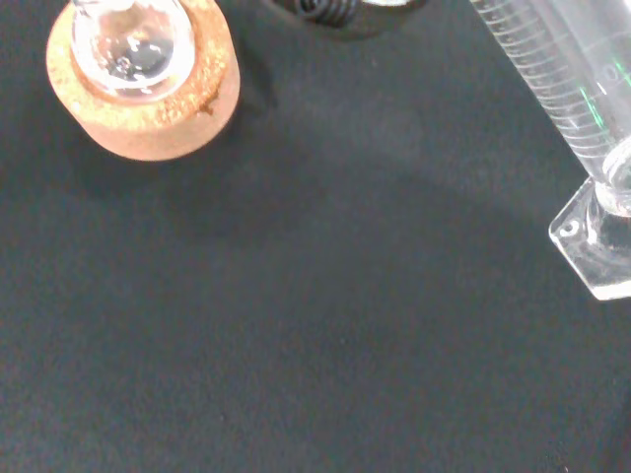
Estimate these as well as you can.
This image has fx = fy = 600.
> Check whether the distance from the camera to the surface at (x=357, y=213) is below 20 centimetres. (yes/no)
no
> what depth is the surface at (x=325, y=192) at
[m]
0.278 metres
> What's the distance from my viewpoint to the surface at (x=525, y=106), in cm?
29.0 centimetres
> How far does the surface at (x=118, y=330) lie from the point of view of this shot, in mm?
260 millimetres
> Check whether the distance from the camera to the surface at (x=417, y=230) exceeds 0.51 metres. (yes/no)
no
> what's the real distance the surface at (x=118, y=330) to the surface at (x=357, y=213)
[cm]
11.6 centimetres
